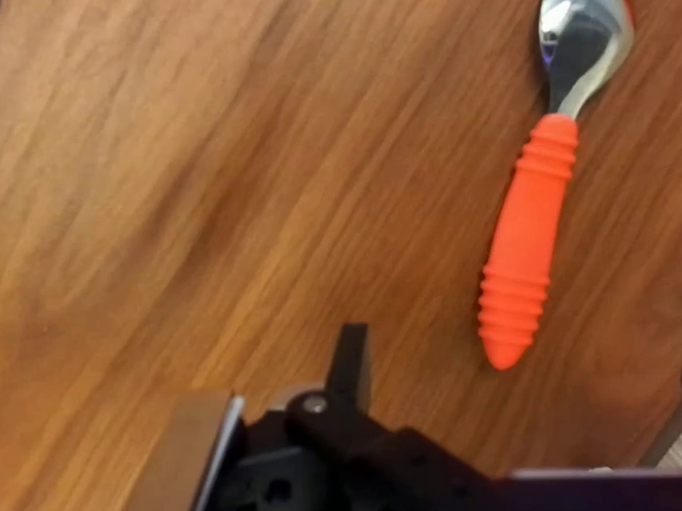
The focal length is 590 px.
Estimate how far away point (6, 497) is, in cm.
19.1
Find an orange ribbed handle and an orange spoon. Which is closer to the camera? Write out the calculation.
Orange ribbed handle: pixel (515, 283), depth ≈ 19.6 cm
Orange spoon: pixel (586, 28), depth ≈ 17.6 cm
Comparison: 17.6 < 19.6
Closer to the camera: orange spoon
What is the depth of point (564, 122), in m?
0.187
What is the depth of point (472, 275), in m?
0.202
